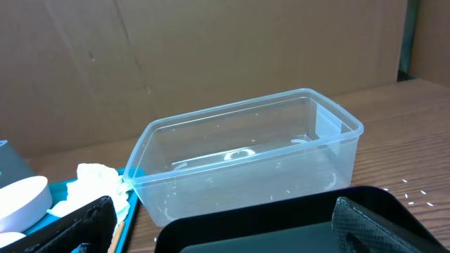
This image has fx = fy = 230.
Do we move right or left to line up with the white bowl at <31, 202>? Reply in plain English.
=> Measured against the claw, the white bowl at <31, 202> lies left.
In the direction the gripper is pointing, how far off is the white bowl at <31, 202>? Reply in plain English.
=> The white bowl at <31, 202> lies ahead of the gripper tips, along the gripper axis, by 20.2 centimetres.
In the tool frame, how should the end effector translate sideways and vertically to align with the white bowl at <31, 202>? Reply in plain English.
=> Aligning the claw with the white bowl at <31, 202> in the tool frame takes 30.6 centimetres to the left and 19.0 centimetres down.
